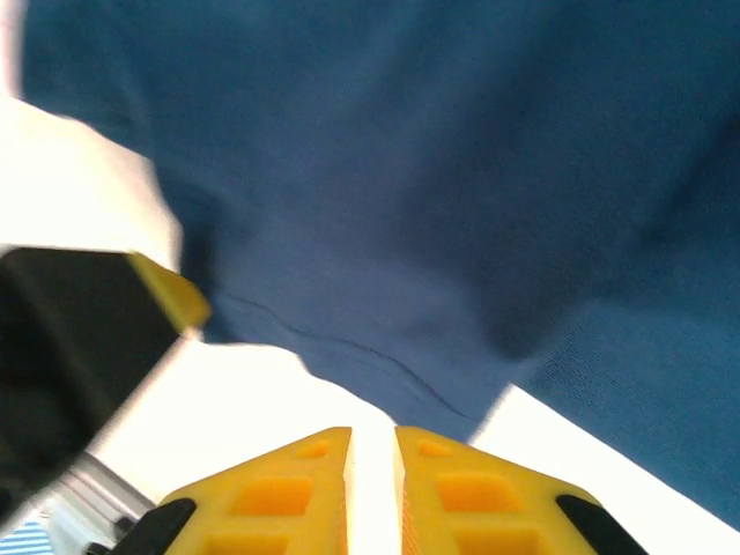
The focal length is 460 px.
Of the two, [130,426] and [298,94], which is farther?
[130,426]

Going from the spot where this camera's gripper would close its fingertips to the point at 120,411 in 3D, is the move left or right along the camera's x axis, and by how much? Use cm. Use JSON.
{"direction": "left", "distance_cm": 6.8}

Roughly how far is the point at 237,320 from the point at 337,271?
2.32 inches

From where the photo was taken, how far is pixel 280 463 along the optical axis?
0.242 ft

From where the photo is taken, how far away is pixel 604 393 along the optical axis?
0.119 meters

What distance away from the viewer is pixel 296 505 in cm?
7.1

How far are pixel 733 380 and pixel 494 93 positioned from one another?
0.084 m

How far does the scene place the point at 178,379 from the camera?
24.8cm

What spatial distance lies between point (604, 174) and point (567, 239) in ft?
0.056

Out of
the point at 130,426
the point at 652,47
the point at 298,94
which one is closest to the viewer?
the point at 652,47

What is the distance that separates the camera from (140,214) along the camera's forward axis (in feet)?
0.703

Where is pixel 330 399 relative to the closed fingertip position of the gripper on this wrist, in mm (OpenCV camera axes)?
(-16, 14, 94)

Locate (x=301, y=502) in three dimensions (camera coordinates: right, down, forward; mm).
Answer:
(-10, 35, 70)

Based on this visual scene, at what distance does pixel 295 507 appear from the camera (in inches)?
2.80

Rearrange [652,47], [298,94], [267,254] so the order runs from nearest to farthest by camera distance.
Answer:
[652,47] → [298,94] → [267,254]

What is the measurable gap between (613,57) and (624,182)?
0.084 ft

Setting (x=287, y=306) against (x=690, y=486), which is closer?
(x=690, y=486)

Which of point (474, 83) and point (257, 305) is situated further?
point (257, 305)

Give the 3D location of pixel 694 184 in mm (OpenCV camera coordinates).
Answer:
(68, -19, 92)

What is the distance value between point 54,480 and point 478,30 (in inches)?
5.73

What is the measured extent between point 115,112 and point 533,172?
15.1 centimetres

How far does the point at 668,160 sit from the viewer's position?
0.304 ft

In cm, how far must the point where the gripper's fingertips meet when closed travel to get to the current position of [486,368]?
5.3

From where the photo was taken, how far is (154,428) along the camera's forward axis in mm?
286

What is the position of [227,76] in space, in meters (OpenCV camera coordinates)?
(-0.043, -0.064, 0.143)

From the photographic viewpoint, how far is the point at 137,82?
156 mm

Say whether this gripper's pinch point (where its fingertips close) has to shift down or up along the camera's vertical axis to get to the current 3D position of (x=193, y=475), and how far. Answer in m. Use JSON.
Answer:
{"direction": "down", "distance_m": 0.087}
